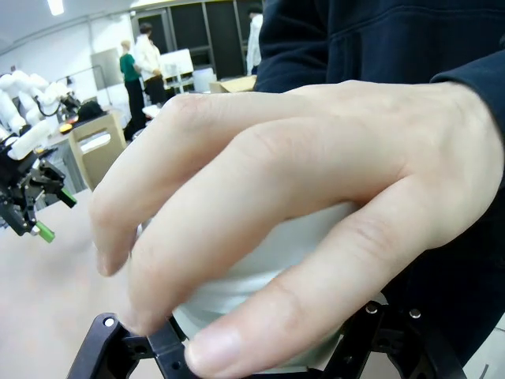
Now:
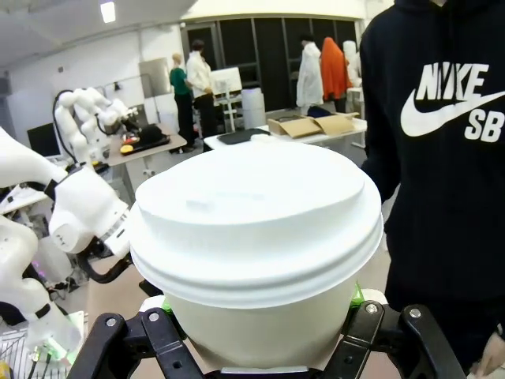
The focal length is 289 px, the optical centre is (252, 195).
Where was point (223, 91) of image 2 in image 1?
[174, 75]
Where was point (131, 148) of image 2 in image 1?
[70, 127]
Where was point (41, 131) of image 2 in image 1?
out of view
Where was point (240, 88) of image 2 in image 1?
[191, 70]
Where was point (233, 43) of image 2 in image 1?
[184, 28]
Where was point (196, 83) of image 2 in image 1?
[144, 65]
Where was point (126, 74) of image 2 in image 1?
[78, 67]
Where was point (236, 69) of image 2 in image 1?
[186, 51]
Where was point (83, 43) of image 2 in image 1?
[34, 40]
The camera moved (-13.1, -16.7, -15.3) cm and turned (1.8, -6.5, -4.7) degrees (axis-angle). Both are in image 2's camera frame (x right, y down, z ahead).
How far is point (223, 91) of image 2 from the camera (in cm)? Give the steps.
In image 1: (174, 75)
Lens distortion: too large to triangulate
Depth ≈ 479.6 cm
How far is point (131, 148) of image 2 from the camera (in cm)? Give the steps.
In image 1: (70, 127)
Lens distortion: too large to triangulate
Depth ≈ 196.9 cm
